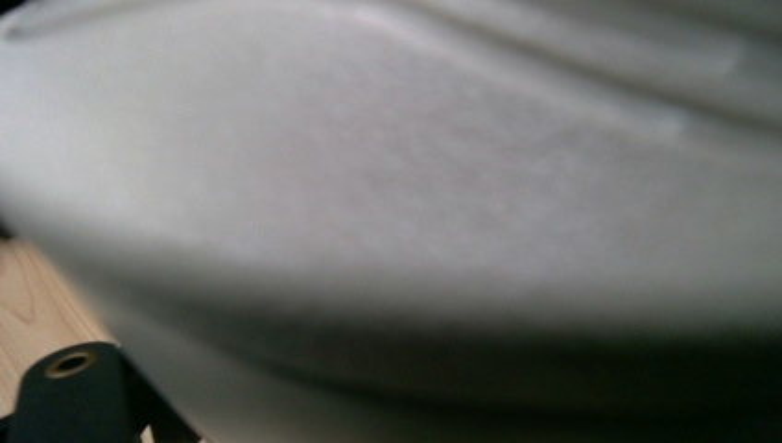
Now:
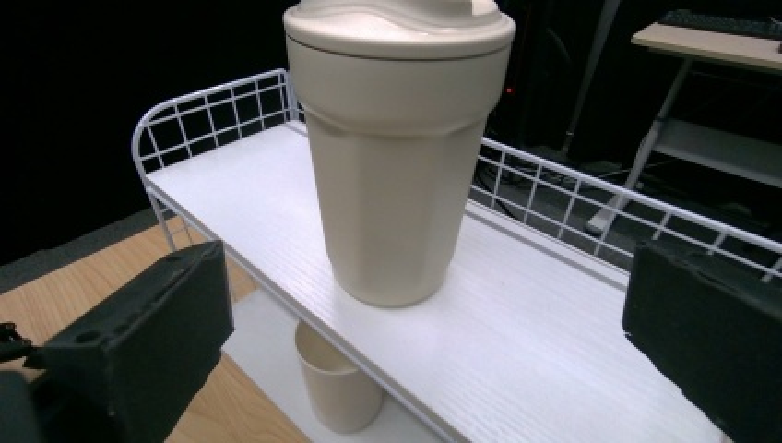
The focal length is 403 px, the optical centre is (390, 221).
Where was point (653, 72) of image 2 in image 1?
out of view
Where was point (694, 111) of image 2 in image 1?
out of view
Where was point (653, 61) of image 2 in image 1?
out of view
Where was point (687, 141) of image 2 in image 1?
out of view
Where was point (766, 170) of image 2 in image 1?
out of view
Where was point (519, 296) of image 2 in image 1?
out of view
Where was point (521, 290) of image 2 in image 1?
out of view
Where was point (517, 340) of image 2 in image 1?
out of view
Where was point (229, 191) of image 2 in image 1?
out of view
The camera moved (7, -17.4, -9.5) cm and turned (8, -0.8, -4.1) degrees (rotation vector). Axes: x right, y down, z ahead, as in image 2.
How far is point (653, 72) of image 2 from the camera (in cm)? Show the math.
In image 1: out of view, so can't triangulate
Depth by eye ≈ 176.4 cm
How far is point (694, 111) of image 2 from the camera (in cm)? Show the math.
In image 1: out of view, so can't triangulate
Depth by eye ≈ 165.9 cm
